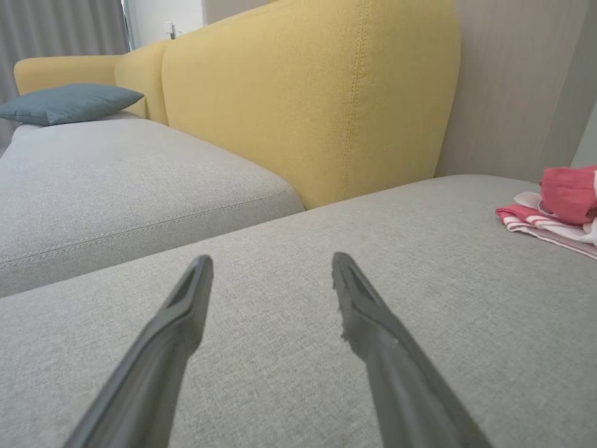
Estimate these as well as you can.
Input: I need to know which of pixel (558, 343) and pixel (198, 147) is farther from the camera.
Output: Pixel (198, 147) sits farther back.
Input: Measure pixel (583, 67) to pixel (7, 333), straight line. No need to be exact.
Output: Estimated: 867 millimetres.
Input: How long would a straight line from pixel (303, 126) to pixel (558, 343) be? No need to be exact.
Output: Straight line: 503 millimetres.
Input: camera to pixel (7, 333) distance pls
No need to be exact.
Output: Depth: 175 millimetres.
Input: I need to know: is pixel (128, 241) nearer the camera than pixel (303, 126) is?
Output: Yes.
